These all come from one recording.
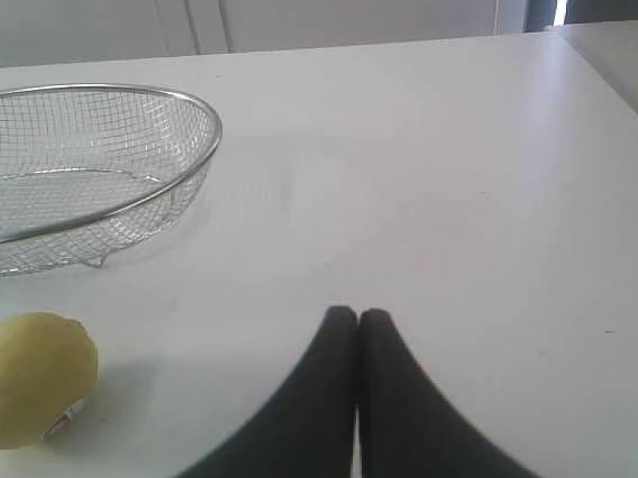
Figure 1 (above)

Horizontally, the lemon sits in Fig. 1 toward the left.
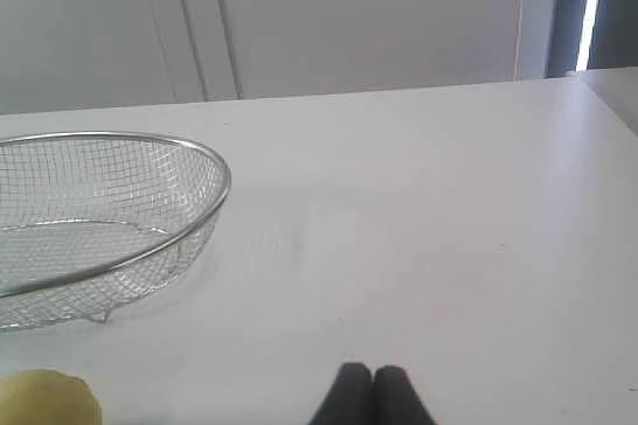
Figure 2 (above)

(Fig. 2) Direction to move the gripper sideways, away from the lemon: right.
